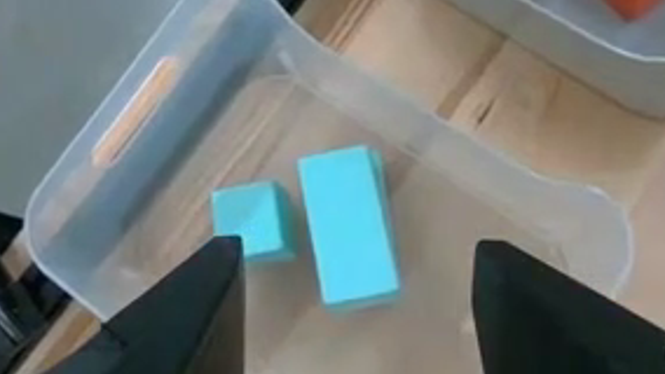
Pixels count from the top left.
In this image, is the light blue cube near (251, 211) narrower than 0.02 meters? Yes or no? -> no
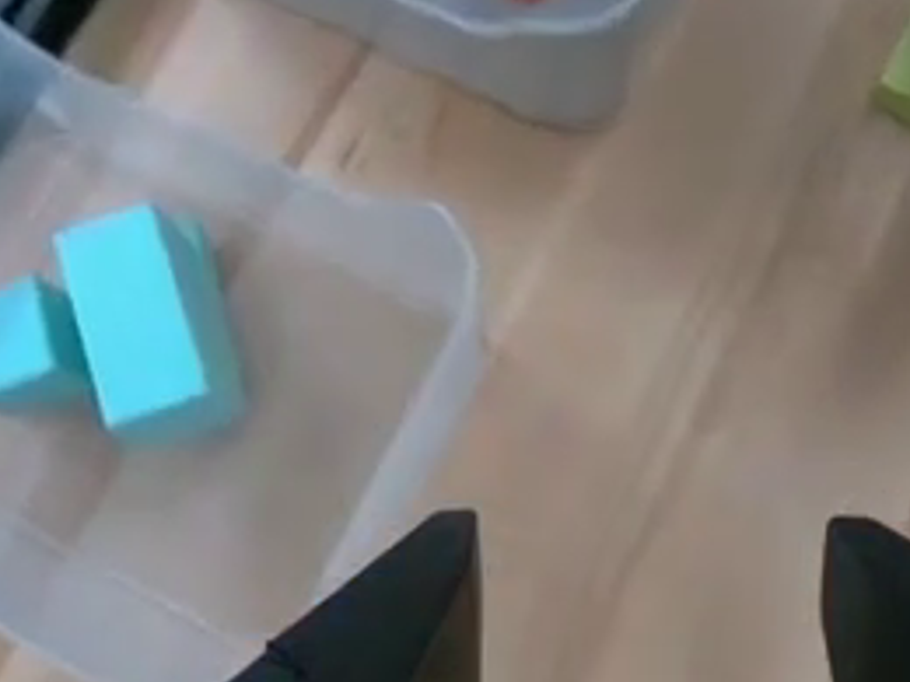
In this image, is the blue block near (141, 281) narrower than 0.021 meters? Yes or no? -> no
